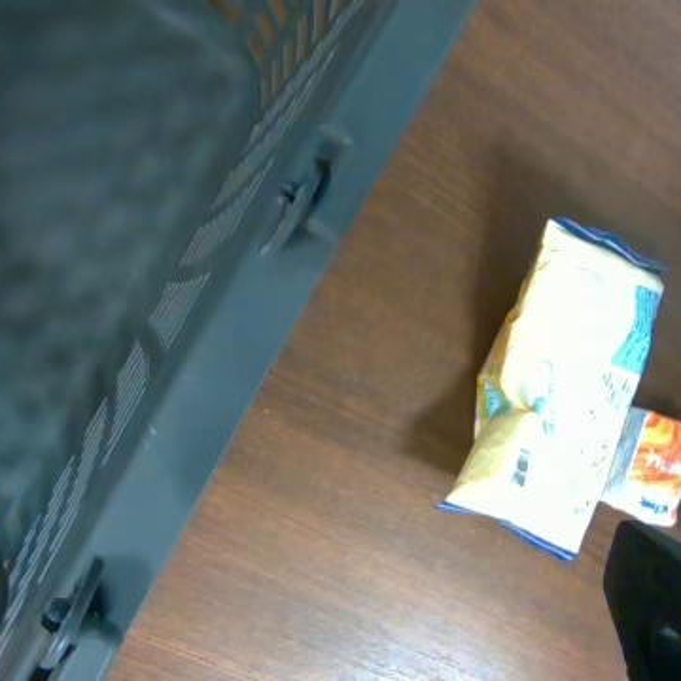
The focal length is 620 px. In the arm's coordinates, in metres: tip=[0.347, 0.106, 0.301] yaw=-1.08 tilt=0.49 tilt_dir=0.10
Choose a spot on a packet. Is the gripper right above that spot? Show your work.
Packet: at (558, 379)
Going straight down, the gripper lands at: (211, 391)
Error right in the image ≈ 0.232 m
Error up in the image ≈ 0.009 m
Image right, in the arm's axes = (cos(yaw), sin(yaw)) = (cos(-1.08), sin(-1.08)) = (0.471, -0.882)
Image up, in the arm's axes = (-sin(yaw), cos(yaw)) = (0.882, 0.471)
Move = error right × image right + error up × image up = 0.232 × (0.471, -0.882) + 0.009 × (0.882, 0.471) = (0.117, -0.200) m
Goal = tip + move = (0.347, 0.106) + (0.117, -0.200) = (0.464, -0.094) m
Distance to move = √(0.117² + (-0.200)²) = 0.232 m
Lined up (within 0.02 m)? 0.232 ≥ 0.02, so no
